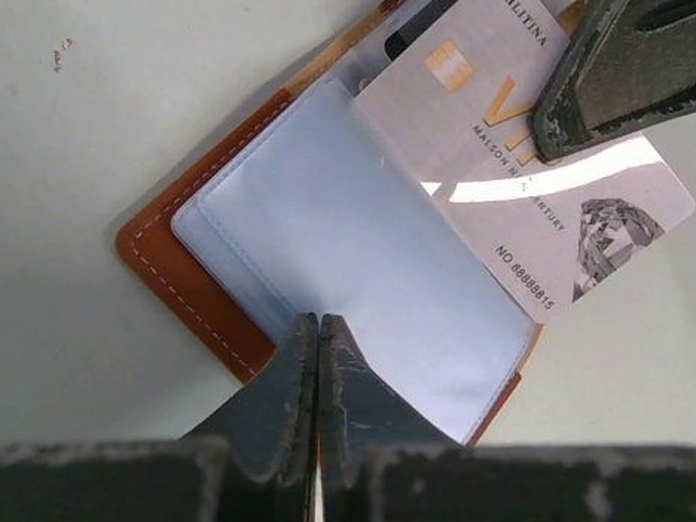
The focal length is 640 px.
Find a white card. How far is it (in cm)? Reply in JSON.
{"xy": [556, 220], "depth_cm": 17.6}
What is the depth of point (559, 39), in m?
0.167
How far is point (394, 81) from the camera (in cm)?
16.6
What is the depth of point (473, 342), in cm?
17.3
